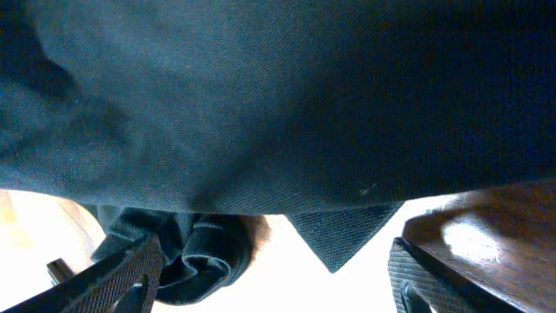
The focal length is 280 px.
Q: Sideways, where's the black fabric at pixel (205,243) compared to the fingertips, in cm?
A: 3 cm left
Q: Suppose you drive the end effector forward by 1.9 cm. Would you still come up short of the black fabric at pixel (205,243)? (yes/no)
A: yes
